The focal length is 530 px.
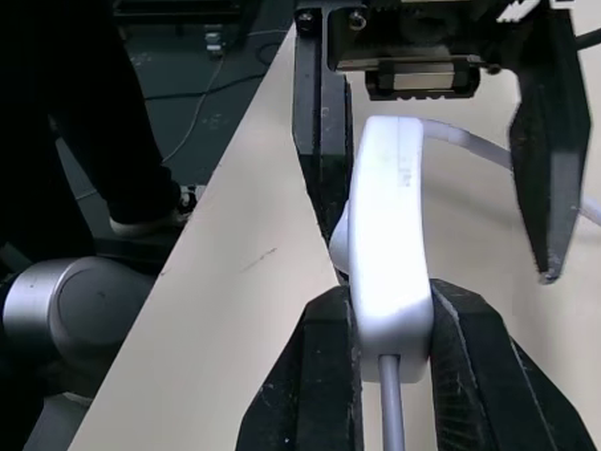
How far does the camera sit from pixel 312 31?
149 millimetres

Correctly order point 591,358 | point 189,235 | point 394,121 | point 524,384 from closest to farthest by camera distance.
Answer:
point 524,384 → point 394,121 → point 591,358 → point 189,235

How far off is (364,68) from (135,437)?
14.9 centimetres

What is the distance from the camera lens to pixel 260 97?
1.032 ft

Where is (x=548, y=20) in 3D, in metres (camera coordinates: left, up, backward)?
(-0.067, 0.055, -0.139)

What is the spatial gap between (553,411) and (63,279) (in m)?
0.349

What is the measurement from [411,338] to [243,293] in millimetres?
148

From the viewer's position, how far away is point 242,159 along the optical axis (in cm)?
27.9

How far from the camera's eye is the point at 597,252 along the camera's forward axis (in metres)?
0.218

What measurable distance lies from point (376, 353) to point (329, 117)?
74 mm

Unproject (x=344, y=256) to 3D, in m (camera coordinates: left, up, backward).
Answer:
(-0.009, -0.006, -0.102)

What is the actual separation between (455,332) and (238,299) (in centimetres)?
15.7

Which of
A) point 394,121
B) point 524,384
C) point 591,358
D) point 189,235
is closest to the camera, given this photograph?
point 524,384

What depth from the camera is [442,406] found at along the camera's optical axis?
79 millimetres

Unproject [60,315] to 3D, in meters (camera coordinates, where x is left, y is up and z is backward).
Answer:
(0.154, -0.058, -0.345)

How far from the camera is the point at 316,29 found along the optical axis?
0.487 ft

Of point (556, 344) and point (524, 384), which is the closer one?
point (524, 384)

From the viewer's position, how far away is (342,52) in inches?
5.87

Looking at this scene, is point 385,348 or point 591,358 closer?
point 385,348

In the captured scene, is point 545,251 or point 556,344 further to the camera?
point 556,344

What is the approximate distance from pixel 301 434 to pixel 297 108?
97 millimetres

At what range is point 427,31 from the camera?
0.150m

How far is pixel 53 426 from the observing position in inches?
13.46
